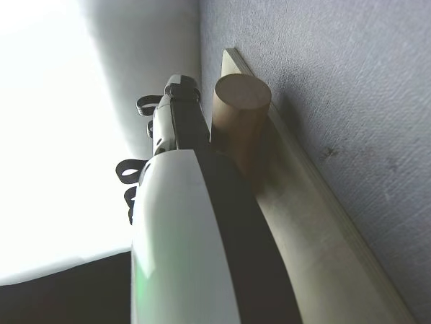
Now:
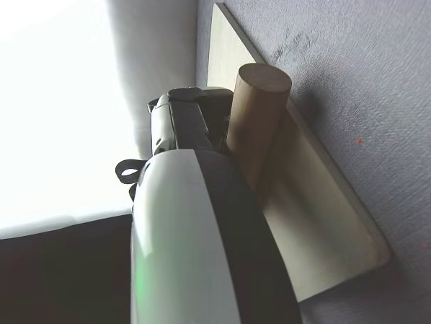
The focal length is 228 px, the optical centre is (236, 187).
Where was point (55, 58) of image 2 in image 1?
[51, 109]
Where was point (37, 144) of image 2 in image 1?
[42, 193]
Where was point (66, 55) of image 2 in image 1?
[62, 105]
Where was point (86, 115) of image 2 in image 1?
[89, 160]
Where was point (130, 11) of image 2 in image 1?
[128, 52]
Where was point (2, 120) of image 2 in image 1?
[2, 175]
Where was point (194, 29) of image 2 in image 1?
[200, 63]
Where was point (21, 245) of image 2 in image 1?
[35, 289]
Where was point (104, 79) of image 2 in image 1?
[105, 124]
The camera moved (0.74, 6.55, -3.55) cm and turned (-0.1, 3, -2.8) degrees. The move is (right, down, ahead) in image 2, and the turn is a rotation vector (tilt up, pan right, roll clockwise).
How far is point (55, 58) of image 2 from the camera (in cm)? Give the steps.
Match in image 1: (51, 109)
Lens distortion: too large to triangulate
Depth by eye ≈ 28.8 cm
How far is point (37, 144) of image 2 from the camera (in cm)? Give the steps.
Match in image 1: (42, 193)
Lens distortion: too large to triangulate
Depth by eye ≈ 36.2 cm
